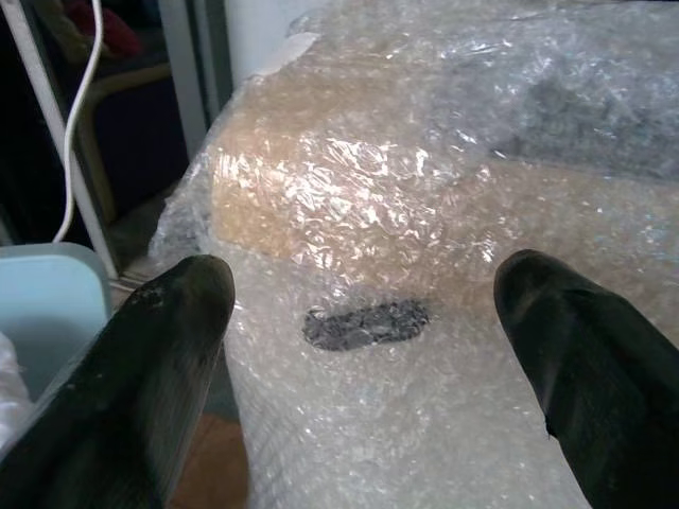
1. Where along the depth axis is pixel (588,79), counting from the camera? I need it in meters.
0.135 m
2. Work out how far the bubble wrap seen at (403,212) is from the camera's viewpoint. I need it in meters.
0.139 m
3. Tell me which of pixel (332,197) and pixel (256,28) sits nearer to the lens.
Pixel (332,197)
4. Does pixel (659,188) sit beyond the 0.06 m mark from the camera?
Yep
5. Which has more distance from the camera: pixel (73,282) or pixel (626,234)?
Pixel (73,282)
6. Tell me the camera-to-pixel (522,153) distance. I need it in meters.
0.132 m
